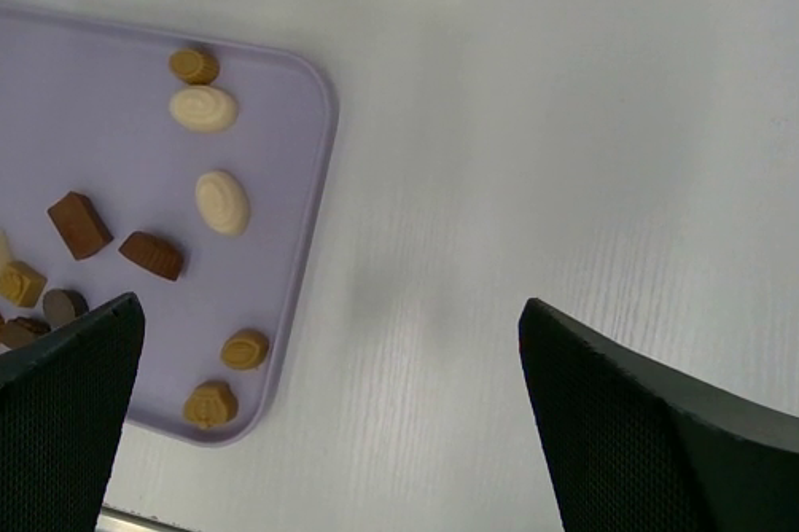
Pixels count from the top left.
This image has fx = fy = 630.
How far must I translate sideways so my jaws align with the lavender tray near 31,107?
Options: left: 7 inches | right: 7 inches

left: 7 inches

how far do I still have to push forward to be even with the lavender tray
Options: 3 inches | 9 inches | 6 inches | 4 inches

9 inches

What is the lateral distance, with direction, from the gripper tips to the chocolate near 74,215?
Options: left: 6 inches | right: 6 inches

left: 6 inches

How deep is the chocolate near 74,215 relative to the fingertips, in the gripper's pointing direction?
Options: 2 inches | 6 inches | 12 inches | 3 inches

6 inches

